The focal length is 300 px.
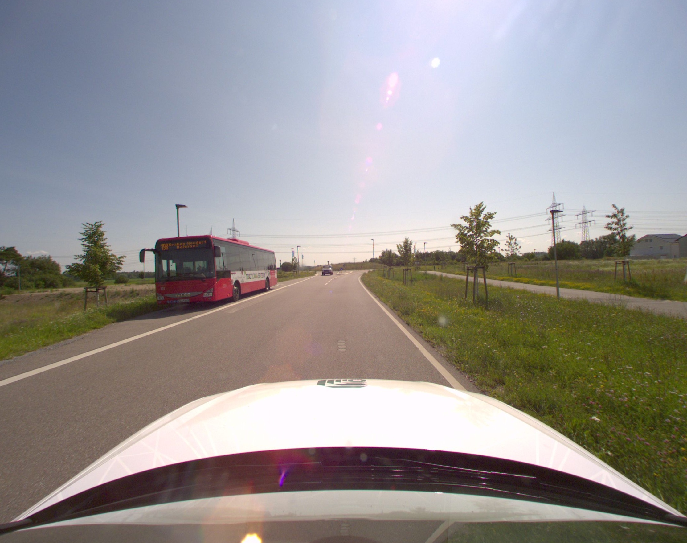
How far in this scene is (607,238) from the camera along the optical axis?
2125 centimetres

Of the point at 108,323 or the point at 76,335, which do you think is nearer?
the point at 76,335

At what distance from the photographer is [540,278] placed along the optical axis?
29713 millimetres

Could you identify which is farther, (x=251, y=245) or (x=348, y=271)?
(x=348, y=271)

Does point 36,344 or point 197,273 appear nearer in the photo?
point 36,344

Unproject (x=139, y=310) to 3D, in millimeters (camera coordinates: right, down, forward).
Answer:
(-7992, 1510, 11557)

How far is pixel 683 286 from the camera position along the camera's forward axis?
17.7m

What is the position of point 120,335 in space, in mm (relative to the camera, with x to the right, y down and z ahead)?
(-5298, 1499, 7017)

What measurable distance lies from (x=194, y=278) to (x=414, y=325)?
893cm

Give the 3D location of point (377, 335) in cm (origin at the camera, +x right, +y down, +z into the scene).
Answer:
(72, 137, 652)

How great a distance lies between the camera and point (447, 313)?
842 cm

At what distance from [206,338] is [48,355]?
8.77ft

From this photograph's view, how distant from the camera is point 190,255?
1203 cm

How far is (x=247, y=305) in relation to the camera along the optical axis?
488 inches

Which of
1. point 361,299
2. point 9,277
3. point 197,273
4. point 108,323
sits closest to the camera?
point 108,323

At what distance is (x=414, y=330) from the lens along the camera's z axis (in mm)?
7074

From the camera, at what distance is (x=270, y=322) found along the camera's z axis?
27.5 feet

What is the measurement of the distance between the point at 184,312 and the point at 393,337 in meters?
8.08

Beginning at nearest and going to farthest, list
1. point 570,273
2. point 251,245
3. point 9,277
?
point 251,245 < point 570,273 < point 9,277

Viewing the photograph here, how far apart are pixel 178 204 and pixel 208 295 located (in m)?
6.59

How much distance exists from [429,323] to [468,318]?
3.09 ft

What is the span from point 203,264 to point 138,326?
6.48m

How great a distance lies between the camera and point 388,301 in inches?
510
